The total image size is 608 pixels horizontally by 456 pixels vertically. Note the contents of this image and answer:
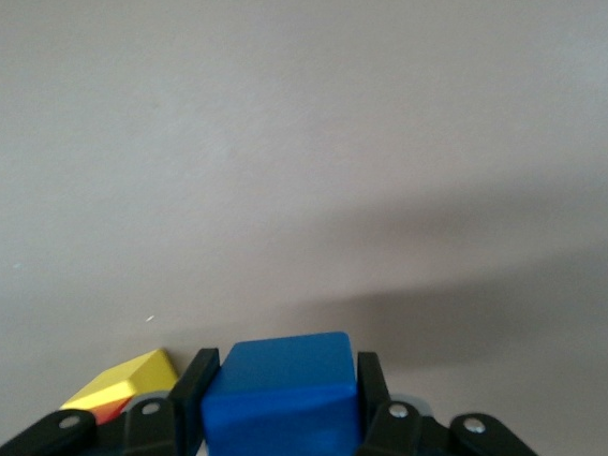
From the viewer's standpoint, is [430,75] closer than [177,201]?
Yes

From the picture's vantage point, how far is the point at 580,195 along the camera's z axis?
0.254 metres

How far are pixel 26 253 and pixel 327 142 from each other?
225mm

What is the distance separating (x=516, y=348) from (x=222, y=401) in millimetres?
223

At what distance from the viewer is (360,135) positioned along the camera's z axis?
26.3cm

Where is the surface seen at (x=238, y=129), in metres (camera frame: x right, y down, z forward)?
(-0.042, -0.064, 0.270)

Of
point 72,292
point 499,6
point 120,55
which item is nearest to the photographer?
point 499,6

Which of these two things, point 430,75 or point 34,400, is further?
point 34,400

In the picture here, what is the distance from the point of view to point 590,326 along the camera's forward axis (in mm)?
265

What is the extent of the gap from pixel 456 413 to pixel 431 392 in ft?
0.076

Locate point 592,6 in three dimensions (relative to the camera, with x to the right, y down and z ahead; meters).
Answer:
(0.173, -0.133, 0.239)

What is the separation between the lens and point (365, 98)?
0.260 meters

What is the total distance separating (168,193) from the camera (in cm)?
28.0

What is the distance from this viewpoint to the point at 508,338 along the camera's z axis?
271 mm

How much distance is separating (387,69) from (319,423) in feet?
0.691

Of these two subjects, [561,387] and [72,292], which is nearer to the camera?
[561,387]

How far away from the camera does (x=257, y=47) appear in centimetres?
26.2

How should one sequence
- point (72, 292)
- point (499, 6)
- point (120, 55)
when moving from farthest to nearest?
1. point (72, 292)
2. point (120, 55)
3. point (499, 6)

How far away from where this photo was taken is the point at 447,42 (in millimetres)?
250

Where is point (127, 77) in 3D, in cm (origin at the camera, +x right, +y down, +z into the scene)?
(-11.6, -9.8, 27.2)

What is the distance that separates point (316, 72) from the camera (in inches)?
10.25

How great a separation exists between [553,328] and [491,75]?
0.555ft

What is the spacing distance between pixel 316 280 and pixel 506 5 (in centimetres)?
20.8
